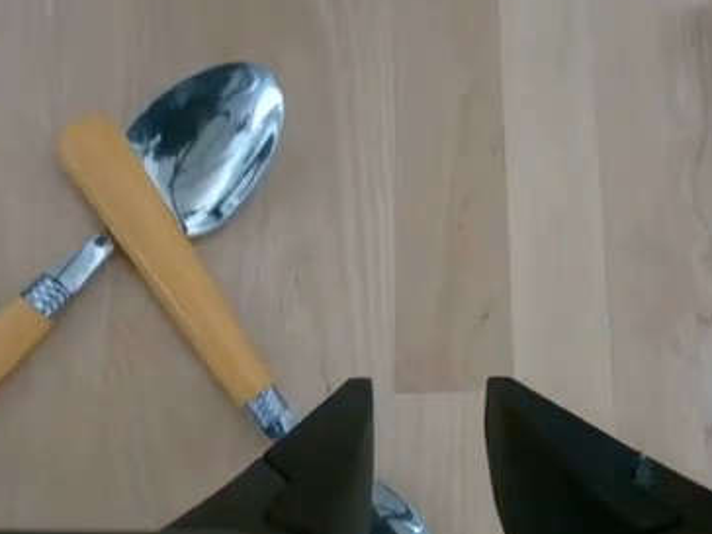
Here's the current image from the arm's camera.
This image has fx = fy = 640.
The z-distance from the camera to the spot at (175,69) is 21 centimeters.
The z-distance from the camera to the spot at (51,386) is 18 centimeters.
The z-distance from the camera to the spot at (534,489) is 8 centimeters.
The z-distance from the camera to the spot at (437,317) is 23 centimeters.
